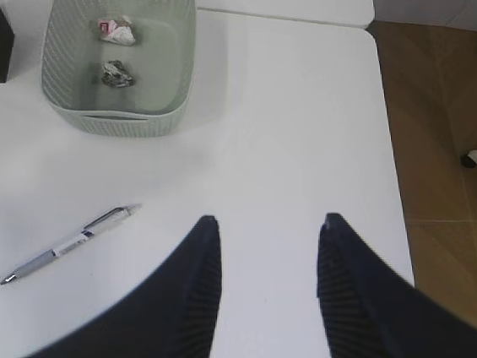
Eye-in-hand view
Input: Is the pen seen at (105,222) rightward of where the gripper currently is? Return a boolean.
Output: False
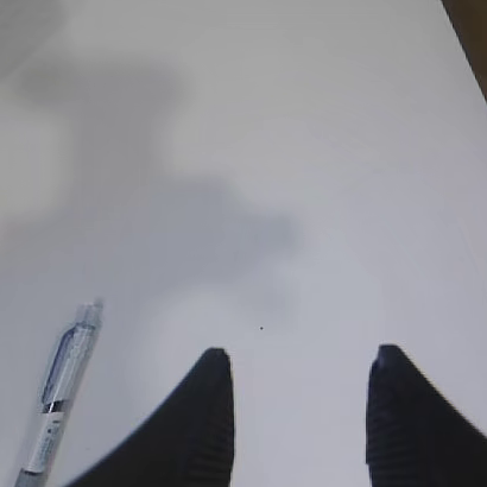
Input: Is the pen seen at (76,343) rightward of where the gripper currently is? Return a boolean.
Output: False
